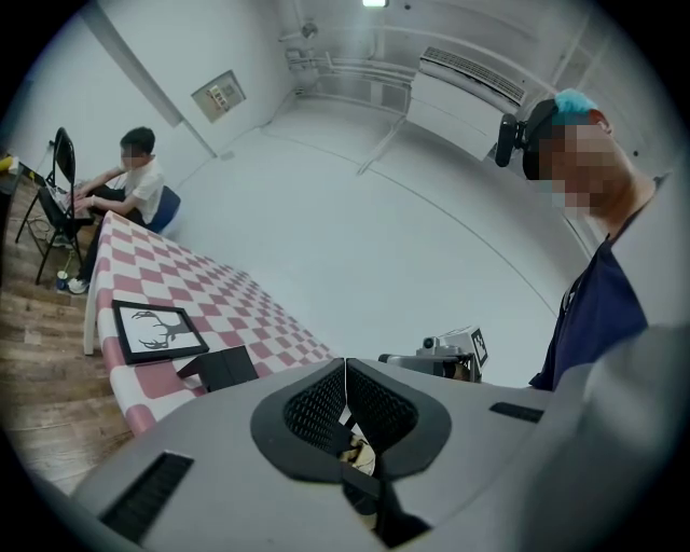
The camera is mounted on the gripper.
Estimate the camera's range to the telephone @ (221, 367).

0.7 feet

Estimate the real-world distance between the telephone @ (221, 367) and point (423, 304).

3.6 feet

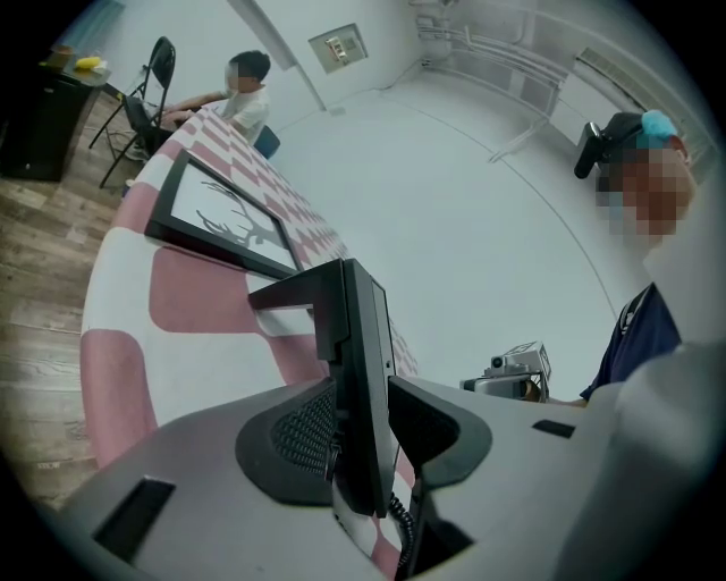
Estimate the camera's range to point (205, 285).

0.3 feet

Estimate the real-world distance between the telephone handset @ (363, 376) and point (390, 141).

5.7 feet

